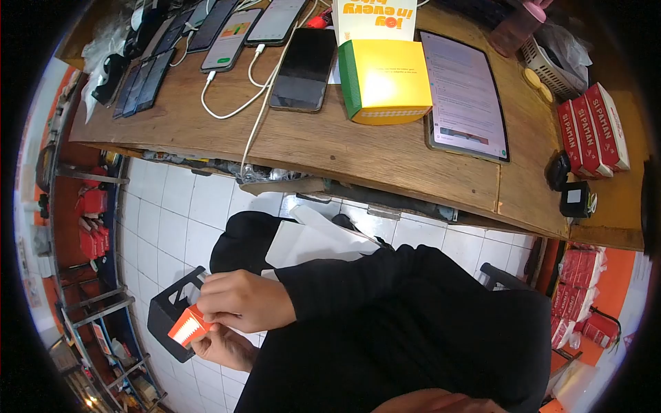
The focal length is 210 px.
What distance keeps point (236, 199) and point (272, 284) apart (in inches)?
39.31

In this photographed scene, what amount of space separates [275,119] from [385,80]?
15.8 centimetres

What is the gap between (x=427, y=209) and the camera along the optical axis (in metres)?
0.930

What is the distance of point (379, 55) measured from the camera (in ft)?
0.627

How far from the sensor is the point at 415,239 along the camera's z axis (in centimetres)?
105.9

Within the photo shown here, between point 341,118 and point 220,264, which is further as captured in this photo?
point 220,264

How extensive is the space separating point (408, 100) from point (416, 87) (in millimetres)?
20

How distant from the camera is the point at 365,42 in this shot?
7.27 inches

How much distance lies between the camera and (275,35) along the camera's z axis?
25.7cm

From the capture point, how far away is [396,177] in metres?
0.272

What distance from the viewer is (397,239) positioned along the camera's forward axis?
1065 mm

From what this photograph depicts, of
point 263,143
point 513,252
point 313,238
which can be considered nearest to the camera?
point 263,143

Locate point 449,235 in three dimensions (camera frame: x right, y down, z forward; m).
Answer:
(0.647, 0.160, 1.081)

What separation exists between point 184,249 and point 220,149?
46.53 inches

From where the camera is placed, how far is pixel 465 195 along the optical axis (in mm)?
272

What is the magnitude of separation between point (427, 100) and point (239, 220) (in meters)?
0.482

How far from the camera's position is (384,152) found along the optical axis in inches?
10.73

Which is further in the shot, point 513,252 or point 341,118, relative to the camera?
point 513,252

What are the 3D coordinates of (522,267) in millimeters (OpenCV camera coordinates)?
(1387, 446, 1066)

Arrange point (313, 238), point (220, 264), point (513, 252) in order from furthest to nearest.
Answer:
1. point (513, 252)
2. point (220, 264)
3. point (313, 238)

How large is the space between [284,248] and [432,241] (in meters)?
0.936

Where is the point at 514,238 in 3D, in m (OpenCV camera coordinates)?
(1.241, 0.212, 1.073)

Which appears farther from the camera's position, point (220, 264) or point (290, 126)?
point (220, 264)
